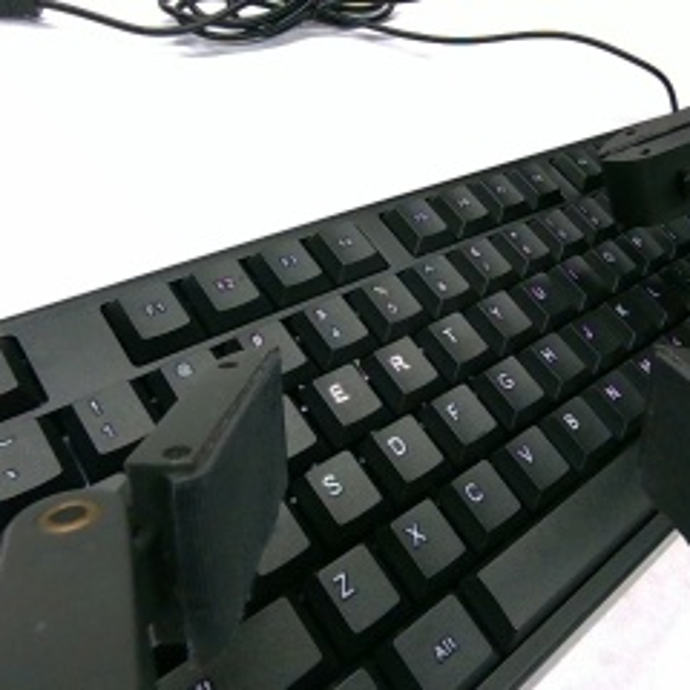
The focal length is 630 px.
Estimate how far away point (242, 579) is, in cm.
8.2
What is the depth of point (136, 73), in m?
0.23
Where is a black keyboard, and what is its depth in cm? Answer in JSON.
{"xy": [467, 309], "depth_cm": 18.2}
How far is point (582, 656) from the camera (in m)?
0.15
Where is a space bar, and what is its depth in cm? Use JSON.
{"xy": [530, 579], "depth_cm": 14.0}
